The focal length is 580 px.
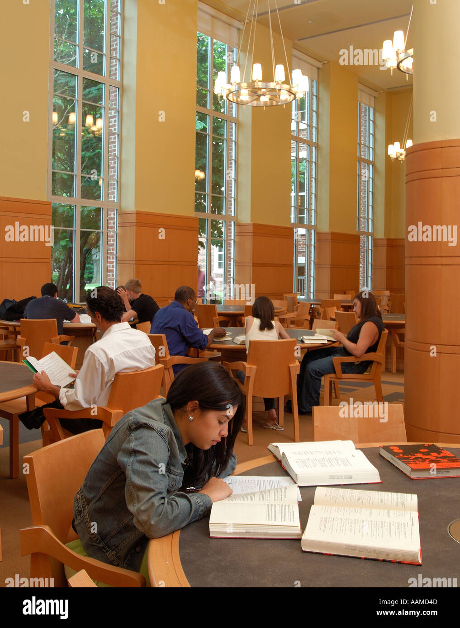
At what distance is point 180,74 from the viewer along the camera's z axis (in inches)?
408

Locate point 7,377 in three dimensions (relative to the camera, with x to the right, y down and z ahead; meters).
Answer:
(-1.34, 0.38, 3.47)

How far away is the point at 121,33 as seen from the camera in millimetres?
9703

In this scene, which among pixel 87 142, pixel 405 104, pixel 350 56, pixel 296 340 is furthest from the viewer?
pixel 405 104

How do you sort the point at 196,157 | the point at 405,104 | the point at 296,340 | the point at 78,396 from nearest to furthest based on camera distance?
the point at 78,396 < the point at 296,340 < the point at 196,157 < the point at 405,104

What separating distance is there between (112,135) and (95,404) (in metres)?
7.61

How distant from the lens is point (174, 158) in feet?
34.1

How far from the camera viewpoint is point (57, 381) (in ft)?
10.9

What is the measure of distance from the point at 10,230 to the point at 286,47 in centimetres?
813

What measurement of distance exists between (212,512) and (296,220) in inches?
524

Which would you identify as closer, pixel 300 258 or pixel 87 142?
pixel 87 142

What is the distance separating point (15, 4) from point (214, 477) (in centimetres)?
810

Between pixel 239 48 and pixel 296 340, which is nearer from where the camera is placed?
pixel 296 340

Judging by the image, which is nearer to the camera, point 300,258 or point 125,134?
point 125,134

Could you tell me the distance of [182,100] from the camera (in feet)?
34.3

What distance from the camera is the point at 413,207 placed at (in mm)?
4199

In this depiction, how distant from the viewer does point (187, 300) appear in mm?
5590

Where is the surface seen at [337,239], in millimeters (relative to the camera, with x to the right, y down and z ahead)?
(2835, -1972, 15188)

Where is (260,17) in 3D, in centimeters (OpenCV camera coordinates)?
(62, -609, 1184)

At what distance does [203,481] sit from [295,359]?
3.10 meters

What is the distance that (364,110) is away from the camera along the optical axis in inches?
674

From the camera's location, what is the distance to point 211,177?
11.9 meters
